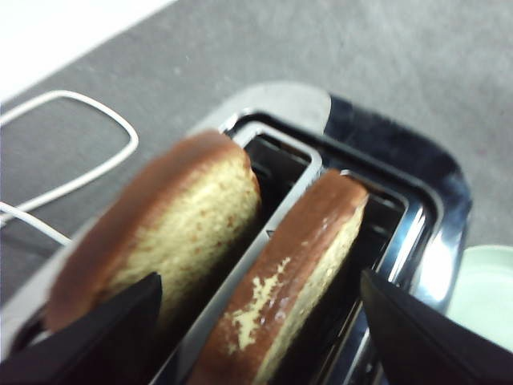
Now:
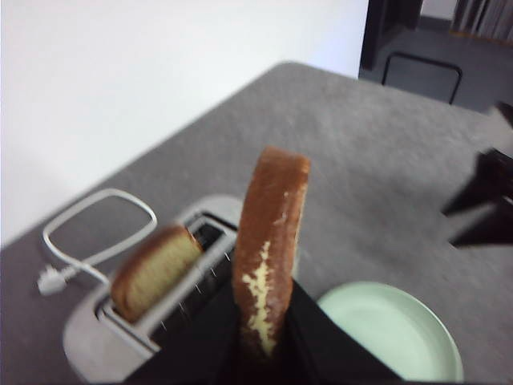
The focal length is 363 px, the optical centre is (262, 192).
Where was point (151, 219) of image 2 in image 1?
[130, 138]
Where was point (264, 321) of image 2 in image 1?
moved
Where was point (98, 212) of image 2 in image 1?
[41, 123]
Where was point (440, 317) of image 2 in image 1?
out of view
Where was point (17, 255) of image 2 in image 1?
out of view
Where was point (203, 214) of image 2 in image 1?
[254, 118]
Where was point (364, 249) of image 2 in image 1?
hidden
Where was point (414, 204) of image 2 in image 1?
out of view
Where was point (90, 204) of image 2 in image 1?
[29, 110]
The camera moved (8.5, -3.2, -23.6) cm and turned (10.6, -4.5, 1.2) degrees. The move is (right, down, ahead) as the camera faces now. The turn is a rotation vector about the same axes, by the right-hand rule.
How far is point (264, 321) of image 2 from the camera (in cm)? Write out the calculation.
In image 1: it moved, so can't triangulate
Depth by eye ≈ 8.5 cm
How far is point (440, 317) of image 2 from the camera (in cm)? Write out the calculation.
In image 1: out of view, so can't triangulate
Depth by eye ≈ 54.4 cm
